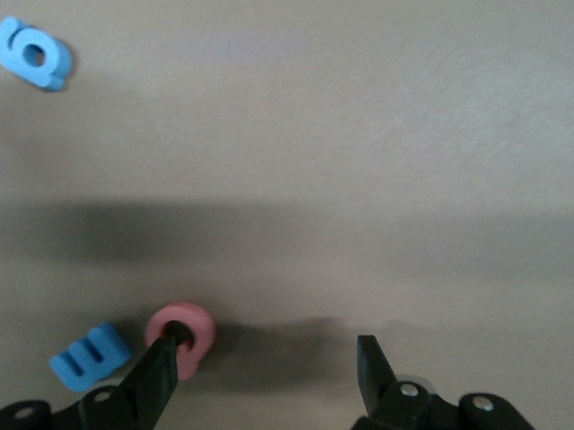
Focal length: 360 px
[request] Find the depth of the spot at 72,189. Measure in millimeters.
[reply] 183 mm
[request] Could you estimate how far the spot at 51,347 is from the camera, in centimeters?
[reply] 19.3 cm
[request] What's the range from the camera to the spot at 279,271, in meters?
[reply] 0.177 m
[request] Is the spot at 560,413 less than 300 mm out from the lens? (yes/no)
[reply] yes
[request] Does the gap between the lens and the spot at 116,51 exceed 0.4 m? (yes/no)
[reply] no
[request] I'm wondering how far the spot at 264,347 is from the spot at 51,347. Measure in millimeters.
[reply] 117 mm
